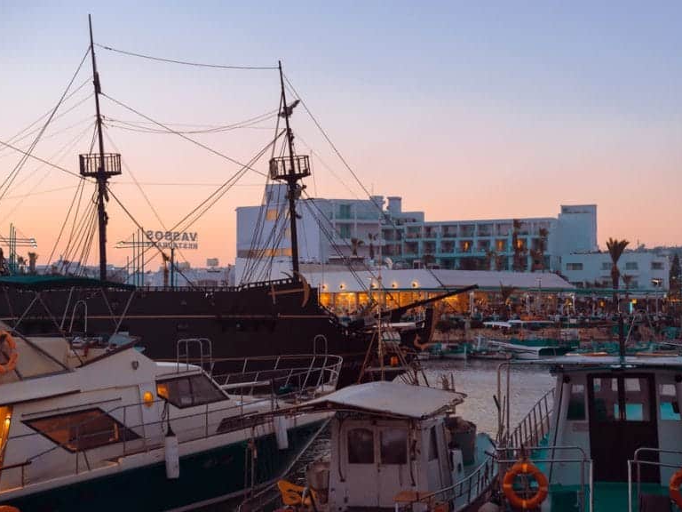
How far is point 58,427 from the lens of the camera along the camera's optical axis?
16.0m

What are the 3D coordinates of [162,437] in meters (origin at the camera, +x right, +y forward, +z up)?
(-3.24, 17.33, -3.30)

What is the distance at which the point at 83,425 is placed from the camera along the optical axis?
1637cm

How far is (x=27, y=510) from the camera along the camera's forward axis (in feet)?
48.3

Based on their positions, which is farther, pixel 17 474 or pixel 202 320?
pixel 202 320

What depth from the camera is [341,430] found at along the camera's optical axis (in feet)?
46.6

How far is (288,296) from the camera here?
3455 centimetres

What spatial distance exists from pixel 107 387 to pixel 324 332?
61.5 ft

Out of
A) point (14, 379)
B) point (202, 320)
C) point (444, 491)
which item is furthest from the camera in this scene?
point (202, 320)

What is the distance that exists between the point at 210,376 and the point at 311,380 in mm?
13945

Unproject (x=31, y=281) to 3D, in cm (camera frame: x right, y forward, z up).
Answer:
(-660, 2032, -54)

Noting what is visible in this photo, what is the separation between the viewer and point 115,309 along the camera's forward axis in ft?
103

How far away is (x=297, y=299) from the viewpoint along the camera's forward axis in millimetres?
34835

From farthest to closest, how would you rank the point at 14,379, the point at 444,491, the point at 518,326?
the point at 518,326 → the point at 14,379 → the point at 444,491

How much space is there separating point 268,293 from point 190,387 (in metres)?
15.6

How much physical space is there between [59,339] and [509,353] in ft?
26.7

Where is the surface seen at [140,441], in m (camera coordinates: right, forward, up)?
(-3.59, 17.11, -3.32)

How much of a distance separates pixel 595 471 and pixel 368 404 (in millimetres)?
3670

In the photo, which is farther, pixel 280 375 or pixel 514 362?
pixel 280 375

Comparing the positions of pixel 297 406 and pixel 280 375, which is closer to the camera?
pixel 297 406

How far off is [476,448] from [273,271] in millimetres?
59396

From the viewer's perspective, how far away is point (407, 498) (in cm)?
1294

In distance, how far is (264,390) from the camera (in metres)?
29.5
